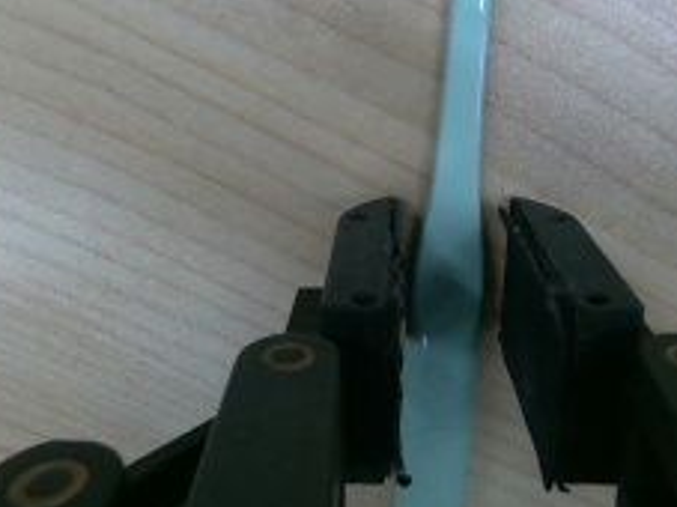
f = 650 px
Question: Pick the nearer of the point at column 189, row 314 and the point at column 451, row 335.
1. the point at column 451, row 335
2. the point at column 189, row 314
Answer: 1.

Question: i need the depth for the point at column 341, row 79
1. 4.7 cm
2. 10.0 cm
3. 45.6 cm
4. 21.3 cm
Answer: 2.

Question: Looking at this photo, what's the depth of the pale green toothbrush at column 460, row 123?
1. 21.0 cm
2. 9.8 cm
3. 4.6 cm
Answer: 2.

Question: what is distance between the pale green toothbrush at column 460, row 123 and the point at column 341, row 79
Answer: 2.0 cm

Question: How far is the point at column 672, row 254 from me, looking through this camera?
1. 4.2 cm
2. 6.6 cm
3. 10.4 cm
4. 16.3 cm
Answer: 3.

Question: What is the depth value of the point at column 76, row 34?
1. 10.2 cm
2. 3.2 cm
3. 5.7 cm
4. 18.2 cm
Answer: 1.

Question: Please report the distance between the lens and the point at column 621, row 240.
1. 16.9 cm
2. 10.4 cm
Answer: 2.

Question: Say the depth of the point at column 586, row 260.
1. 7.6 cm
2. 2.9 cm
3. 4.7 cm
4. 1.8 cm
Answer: 1.

